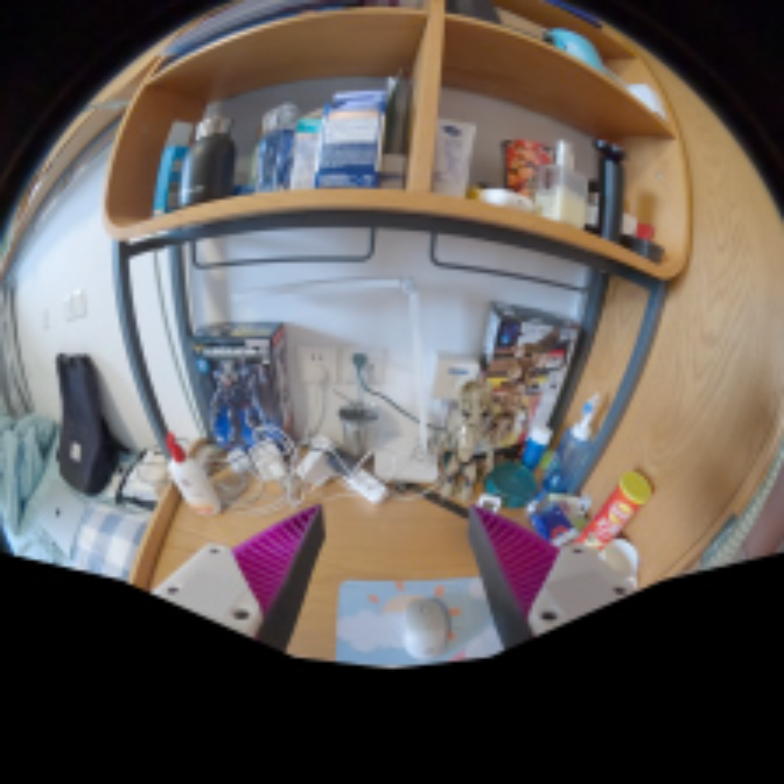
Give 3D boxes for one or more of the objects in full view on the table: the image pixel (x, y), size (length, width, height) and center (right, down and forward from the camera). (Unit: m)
- white bottle with red cap: [187, 474], [0.082, 0.030, 0.171], [-0.378, 0.180, 0.471] m
- white power strip: [323, 460], [0.177, 0.061, 0.108], [-0.093, 0.166, 0.587] m

